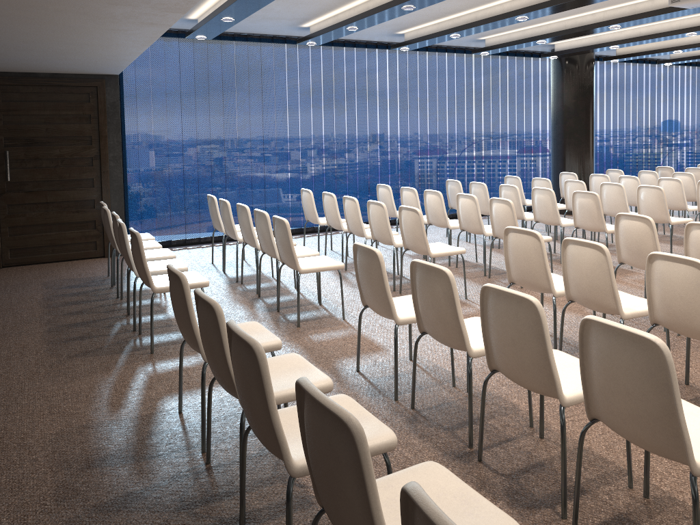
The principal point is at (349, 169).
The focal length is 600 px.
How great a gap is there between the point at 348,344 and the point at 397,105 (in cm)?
640

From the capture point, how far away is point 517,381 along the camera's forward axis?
8.60 feet

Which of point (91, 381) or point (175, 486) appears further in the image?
point (91, 381)

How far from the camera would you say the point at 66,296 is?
20.0 ft

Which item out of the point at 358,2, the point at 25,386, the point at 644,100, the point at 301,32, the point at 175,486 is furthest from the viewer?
the point at 644,100

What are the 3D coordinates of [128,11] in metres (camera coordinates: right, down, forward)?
(-1.54, -1.10, 4.18)

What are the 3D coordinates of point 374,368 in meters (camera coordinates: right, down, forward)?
(0.16, 1.34, 4.02)

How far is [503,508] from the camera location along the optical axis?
8.19ft

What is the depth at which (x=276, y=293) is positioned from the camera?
19.8 ft

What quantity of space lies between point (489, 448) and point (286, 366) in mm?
1094

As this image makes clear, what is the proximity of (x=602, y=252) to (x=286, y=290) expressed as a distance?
3424 mm

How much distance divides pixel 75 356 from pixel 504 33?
302 inches

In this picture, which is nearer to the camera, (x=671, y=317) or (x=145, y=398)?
(x=671, y=317)

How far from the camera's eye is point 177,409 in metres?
3.48

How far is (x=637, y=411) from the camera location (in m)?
2.03

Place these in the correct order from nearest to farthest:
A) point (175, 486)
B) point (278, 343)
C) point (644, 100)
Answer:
point (175, 486) < point (278, 343) < point (644, 100)

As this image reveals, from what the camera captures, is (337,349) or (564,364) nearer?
(564,364)

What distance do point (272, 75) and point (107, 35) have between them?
4.30m

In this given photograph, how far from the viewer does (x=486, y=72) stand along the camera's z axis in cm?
1119

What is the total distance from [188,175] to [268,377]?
714 centimetres

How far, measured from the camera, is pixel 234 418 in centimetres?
335

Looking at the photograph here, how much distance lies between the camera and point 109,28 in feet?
15.6

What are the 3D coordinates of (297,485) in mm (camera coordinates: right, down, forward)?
(-235, 1416, 2688)
